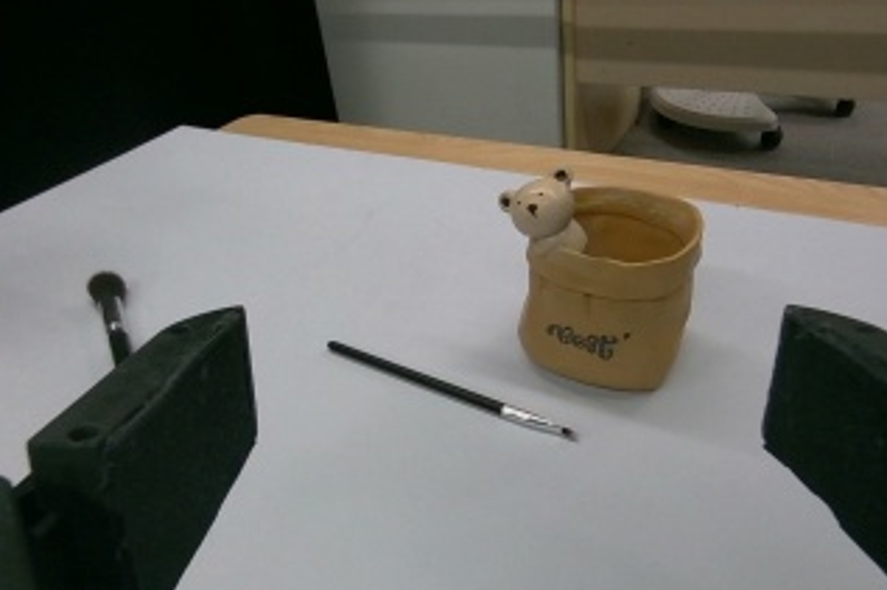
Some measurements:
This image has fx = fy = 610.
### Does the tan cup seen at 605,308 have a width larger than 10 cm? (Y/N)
N

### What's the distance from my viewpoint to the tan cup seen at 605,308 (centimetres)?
26.4 cm

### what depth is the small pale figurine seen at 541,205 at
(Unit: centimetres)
25.4 cm

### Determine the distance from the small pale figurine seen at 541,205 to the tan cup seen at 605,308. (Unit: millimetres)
53 mm

